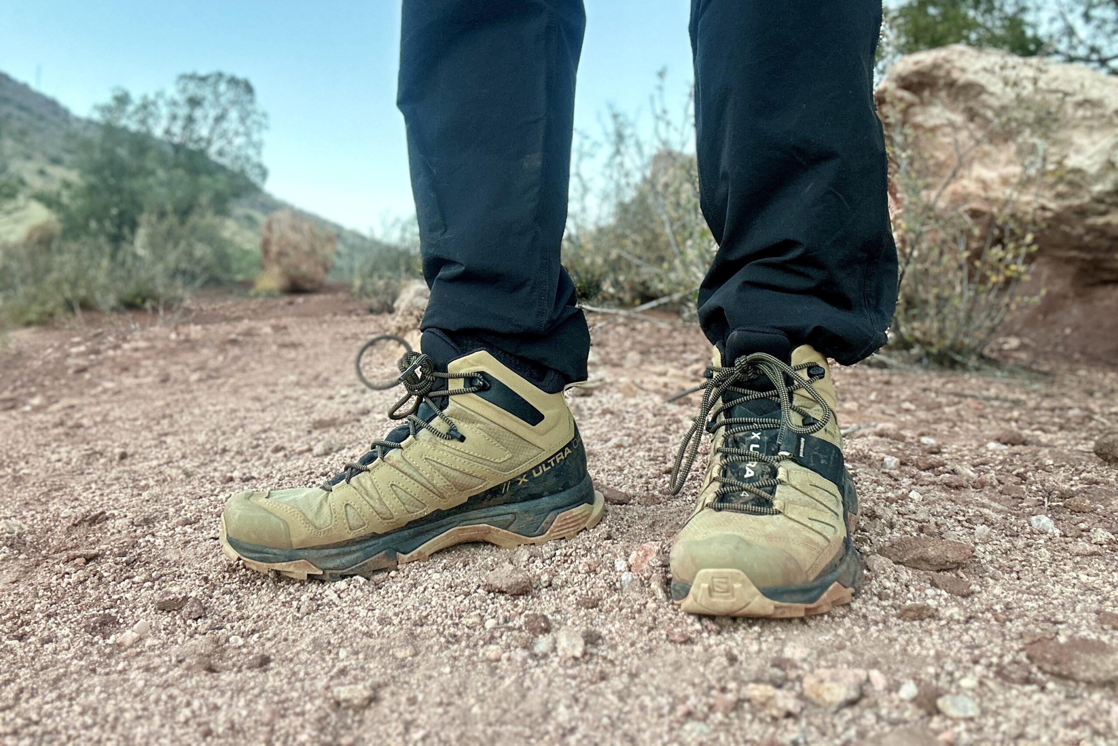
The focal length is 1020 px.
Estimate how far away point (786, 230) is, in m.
0.69
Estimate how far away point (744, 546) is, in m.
0.65
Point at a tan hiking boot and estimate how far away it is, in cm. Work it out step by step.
Location: (430, 479)
Opposite edges: (222, 549), (575, 432)
Span in the image = sqrt((575 - 222)^2 + (549 - 432)^2) = 372 px
True span ≈ 27.8 cm
Depth = focal length * true span / span in the image = 1020 * 27.8 / 372 = 76.2 cm
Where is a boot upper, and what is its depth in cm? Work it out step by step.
Location: (422, 465)
Opposite edges: (237, 539), (566, 405)
Span in the image = sqrt((566 - 237)^2 + (539 - 405)^2) = 355 px
True span ≈ 26.5 cm
Depth = focal length * true span / span in the image = 1020 * 26.5 / 355 = 76.1 cm
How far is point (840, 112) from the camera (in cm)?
69.0
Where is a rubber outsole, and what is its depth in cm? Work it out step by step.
Location: (433, 544)
Opposite edges: (228, 557), (601, 517)
Span in the image = sqrt((601 - 228)^2 + (557 - 517)^2) = 375 px
True span ≈ 28.8 cm
Depth = focal length * true span / span in the image = 1020 * 28.8 / 375 = 78.3 cm
